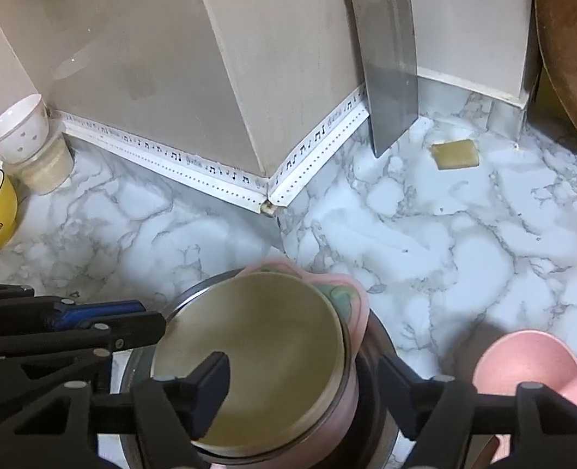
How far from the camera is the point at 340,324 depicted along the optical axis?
0.675ft

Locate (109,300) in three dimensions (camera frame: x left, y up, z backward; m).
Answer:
(0.181, -0.064, -0.376)

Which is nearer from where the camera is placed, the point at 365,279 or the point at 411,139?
the point at 365,279

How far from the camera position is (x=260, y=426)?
0.177 meters

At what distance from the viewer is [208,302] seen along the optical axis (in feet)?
0.778

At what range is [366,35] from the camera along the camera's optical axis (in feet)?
1.059

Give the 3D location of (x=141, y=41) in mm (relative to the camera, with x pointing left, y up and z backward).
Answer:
(113, 149, -273)

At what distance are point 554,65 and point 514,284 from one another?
0.217 metres

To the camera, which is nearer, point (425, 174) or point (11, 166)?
point (425, 174)

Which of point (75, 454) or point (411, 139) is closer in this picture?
point (75, 454)

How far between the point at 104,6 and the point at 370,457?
0.369m

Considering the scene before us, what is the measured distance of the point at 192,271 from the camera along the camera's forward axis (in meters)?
0.376

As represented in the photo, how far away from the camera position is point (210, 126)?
1.026 ft

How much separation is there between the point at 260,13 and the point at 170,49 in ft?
0.226

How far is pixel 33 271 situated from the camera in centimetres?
43.0

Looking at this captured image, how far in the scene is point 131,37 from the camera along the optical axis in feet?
0.905

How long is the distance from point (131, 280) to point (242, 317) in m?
0.211

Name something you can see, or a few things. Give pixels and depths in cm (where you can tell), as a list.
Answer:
- pink dish (341, 298)
- cleaver (389, 75): 37.1 cm
